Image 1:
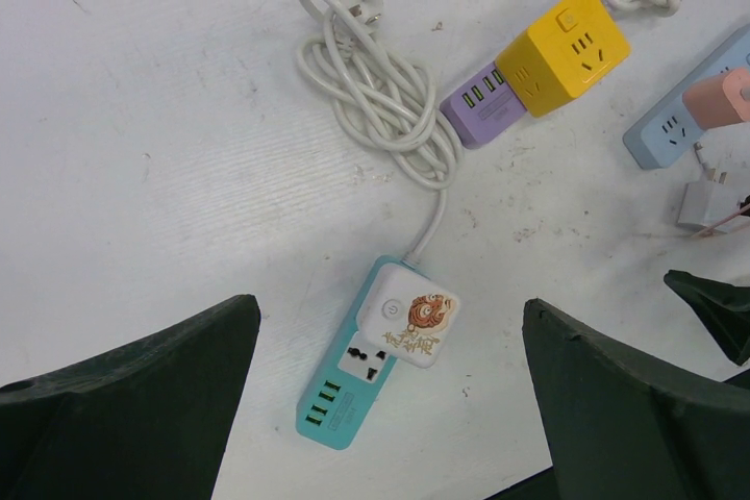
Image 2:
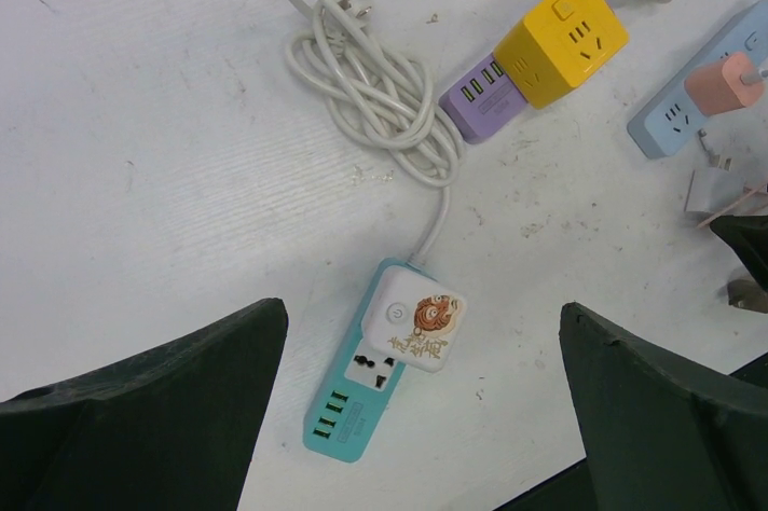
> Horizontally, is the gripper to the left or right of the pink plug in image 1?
Left
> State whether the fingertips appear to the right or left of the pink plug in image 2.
Left
